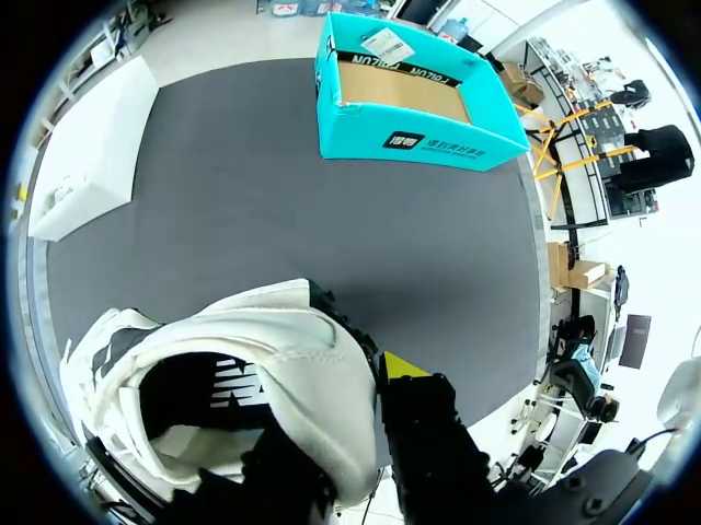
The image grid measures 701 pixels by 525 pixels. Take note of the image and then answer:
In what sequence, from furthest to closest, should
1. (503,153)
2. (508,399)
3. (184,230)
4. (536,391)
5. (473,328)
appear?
(536,391)
(508,399)
(473,328)
(503,153)
(184,230)

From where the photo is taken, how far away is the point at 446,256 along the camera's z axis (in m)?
0.444

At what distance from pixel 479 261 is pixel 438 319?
0.165m

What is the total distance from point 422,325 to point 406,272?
108 mm

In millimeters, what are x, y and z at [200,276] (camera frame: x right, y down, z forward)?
(-269, 11, 303)

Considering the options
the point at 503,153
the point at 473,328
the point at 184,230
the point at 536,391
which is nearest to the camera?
the point at 184,230

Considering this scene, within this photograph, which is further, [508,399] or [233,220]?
[508,399]

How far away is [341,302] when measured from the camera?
0.377m

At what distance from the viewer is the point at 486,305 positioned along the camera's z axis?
48.3cm

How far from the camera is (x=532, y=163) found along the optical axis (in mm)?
1773

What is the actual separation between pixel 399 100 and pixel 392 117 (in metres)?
0.236

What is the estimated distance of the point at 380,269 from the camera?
0.399m

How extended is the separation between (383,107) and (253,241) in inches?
10.77

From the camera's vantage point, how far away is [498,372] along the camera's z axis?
507 mm

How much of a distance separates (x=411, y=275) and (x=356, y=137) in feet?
0.844

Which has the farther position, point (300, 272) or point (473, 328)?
point (473, 328)

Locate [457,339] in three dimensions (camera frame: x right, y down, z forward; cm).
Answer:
(19.4, 15.2, 45.4)

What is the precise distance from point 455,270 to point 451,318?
100mm

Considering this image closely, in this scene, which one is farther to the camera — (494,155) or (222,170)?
(494,155)

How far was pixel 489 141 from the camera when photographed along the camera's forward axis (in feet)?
1.074

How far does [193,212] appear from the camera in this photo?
11.67 inches

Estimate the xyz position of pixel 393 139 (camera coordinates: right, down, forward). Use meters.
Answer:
(0.043, -0.208, 0.325)

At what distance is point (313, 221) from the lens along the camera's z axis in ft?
1.192
